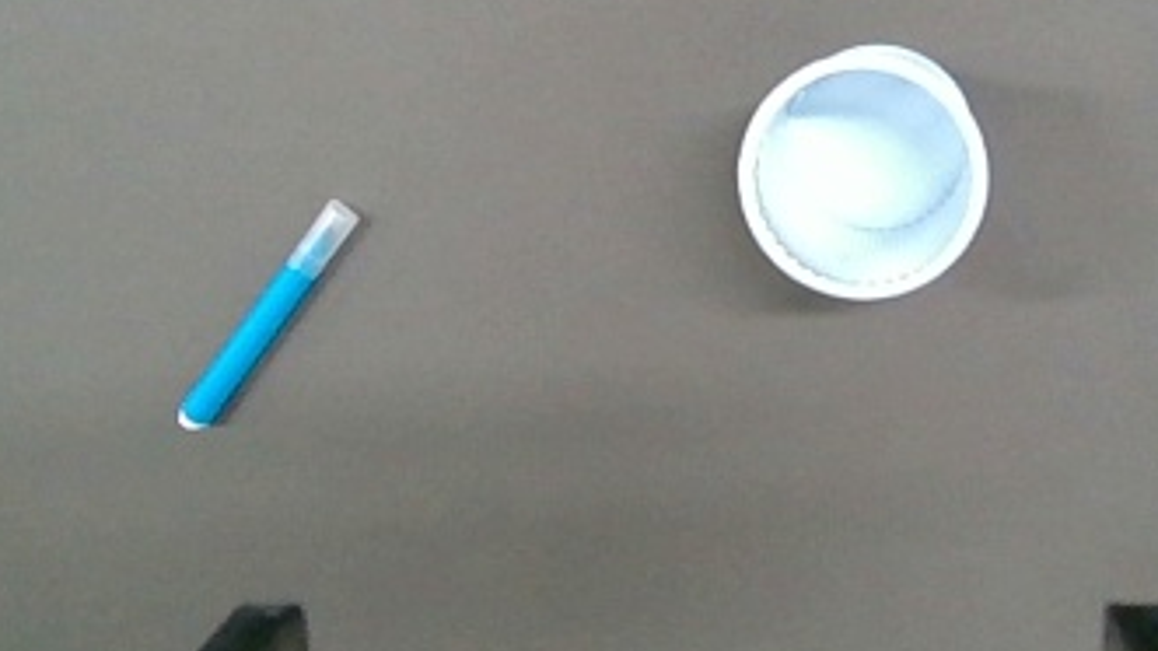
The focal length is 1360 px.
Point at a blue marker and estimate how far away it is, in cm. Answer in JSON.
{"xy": [250, 344], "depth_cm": 62.7}
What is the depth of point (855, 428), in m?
0.61
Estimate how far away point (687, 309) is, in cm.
61.0
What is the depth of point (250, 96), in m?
0.62
